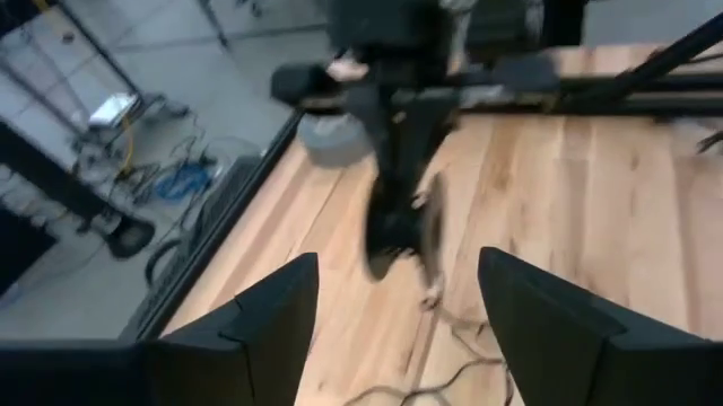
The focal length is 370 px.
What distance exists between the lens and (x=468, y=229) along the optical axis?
0.47 meters

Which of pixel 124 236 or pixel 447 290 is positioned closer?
pixel 447 290

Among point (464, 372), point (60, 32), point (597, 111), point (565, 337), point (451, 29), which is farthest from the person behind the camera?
point (60, 32)

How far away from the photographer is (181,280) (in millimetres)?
531

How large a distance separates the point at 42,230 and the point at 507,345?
2.61 metres

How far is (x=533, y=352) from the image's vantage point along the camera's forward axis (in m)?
0.08

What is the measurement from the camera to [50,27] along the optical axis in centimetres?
204.7

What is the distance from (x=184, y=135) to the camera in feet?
7.63

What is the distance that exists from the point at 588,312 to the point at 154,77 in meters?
3.68

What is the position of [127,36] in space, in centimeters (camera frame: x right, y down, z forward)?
(-252.1, -180.6, 384.2)

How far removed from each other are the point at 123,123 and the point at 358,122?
2.69 m

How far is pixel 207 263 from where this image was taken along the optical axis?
55.8cm

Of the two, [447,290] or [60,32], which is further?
[60,32]

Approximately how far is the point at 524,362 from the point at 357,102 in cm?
18.6

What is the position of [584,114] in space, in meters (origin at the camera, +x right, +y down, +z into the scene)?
(0.317, -0.133, 0.523)

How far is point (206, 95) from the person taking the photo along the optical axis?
259.3 cm

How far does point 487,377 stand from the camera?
35.5 centimetres

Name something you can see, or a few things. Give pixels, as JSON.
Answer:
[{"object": "cord", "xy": [490, 360]}]
